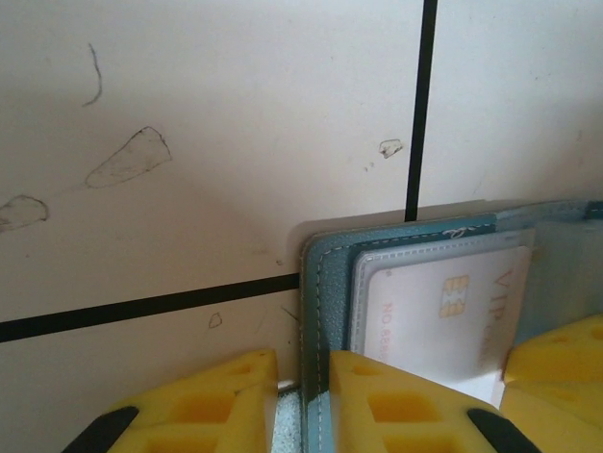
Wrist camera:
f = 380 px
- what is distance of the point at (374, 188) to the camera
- 0.092 m
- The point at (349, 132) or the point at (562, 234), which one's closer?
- the point at (349, 132)
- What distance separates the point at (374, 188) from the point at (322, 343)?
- 0.040 m
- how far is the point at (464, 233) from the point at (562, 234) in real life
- 0.042 m
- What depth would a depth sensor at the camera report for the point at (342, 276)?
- 0.090 m
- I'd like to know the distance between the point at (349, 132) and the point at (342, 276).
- 0.033 m
